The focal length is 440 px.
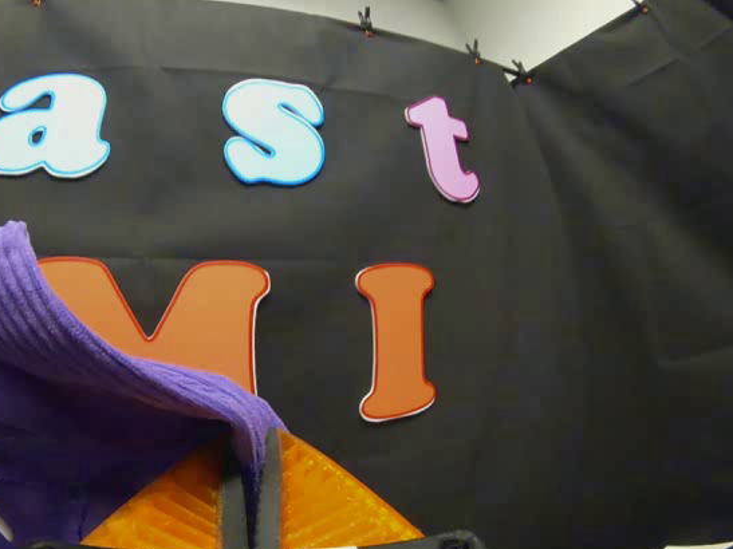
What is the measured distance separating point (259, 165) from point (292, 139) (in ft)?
0.336

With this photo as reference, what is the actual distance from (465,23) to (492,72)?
139.0cm

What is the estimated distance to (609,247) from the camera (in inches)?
42.49

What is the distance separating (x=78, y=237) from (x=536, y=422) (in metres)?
1.081

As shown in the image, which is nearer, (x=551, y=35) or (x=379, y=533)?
(x=379, y=533)

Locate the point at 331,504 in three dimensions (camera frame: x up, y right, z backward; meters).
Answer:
(-0.069, -0.005, -0.099)

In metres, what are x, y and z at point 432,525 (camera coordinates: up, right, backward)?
(-0.600, 0.184, -0.772)

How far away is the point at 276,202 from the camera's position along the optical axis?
0.734 meters

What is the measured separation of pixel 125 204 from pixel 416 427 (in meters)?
0.705

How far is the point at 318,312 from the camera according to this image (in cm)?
72.8

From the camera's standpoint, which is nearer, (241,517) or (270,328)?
(241,517)

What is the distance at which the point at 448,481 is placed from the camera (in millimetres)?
810

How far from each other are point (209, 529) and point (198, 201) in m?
0.666

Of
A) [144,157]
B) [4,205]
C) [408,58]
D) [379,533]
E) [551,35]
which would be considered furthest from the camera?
[551,35]

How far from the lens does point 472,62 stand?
123.9 centimetres

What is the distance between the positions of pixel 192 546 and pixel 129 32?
39.33 inches

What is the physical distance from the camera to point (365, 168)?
852 millimetres

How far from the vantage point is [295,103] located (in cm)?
81.1

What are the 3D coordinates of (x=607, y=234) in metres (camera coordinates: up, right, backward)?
(0.107, 0.702, -1.086)

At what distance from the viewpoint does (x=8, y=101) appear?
0.511 meters

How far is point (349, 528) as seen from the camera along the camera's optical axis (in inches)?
3.47

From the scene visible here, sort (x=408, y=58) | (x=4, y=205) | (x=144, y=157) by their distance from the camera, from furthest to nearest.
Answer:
(x=408, y=58)
(x=144, y=157)
(x=4, y=205)

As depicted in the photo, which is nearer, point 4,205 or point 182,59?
point 4,205
